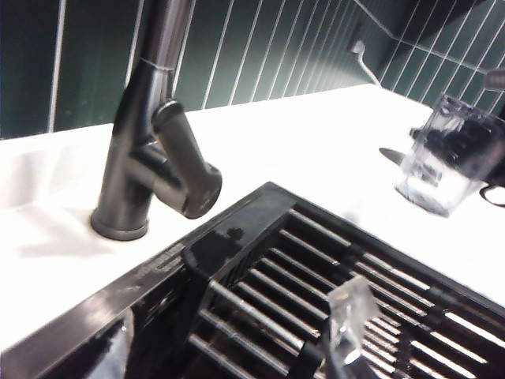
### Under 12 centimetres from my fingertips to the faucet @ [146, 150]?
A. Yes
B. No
B

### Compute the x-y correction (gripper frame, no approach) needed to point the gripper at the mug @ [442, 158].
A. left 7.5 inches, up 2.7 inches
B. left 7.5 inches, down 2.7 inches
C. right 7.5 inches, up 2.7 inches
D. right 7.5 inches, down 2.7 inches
D

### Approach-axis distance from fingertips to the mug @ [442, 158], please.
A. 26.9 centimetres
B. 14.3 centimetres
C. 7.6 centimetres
A

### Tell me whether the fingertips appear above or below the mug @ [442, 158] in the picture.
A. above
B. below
B

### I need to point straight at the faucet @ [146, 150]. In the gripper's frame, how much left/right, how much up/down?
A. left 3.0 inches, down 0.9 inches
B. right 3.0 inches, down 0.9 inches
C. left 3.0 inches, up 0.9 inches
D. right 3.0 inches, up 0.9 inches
A

